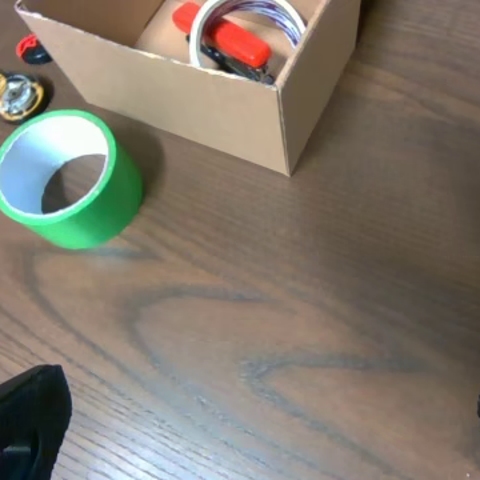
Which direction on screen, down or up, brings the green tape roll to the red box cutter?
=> Up
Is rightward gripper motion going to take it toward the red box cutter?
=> No
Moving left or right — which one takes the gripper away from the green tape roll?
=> Right
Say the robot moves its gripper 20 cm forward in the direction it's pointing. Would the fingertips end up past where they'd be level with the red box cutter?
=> No
